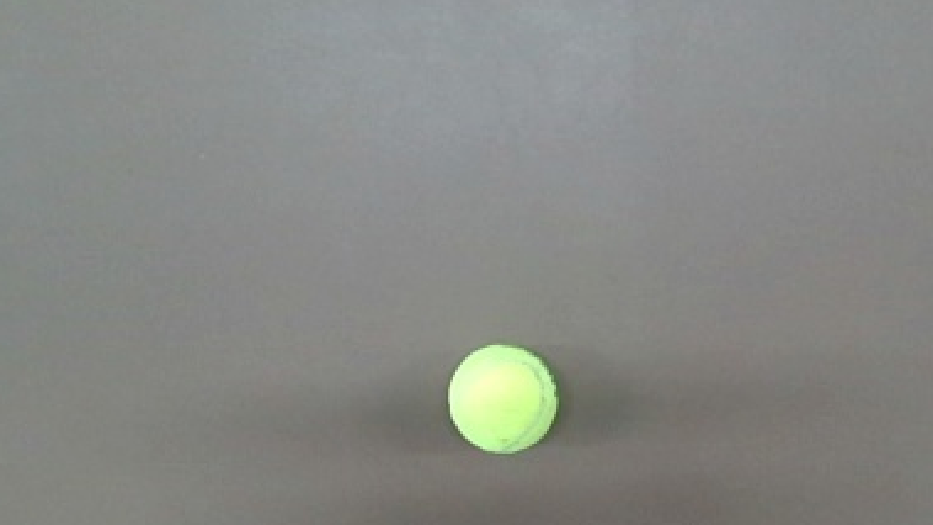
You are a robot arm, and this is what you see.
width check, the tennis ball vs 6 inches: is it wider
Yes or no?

No

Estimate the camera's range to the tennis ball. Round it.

22 inches

